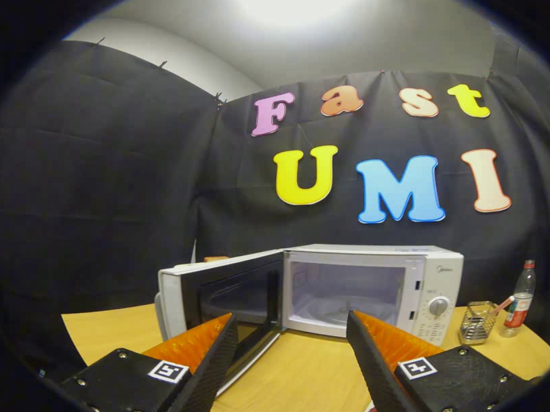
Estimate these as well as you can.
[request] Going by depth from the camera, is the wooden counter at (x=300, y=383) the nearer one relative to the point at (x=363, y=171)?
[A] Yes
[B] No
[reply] [A] Yes
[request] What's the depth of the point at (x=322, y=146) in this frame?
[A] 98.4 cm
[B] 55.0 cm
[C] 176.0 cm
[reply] [A] 98.4 cm
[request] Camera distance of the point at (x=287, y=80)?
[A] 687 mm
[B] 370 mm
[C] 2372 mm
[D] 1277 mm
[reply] [C] 2372 mm
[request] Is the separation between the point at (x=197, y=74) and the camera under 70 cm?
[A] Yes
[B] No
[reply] [B] No
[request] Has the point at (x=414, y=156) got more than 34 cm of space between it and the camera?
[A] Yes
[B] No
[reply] [A] Yes
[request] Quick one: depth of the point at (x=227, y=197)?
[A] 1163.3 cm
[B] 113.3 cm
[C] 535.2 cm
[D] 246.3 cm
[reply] [B] 113.3 cm
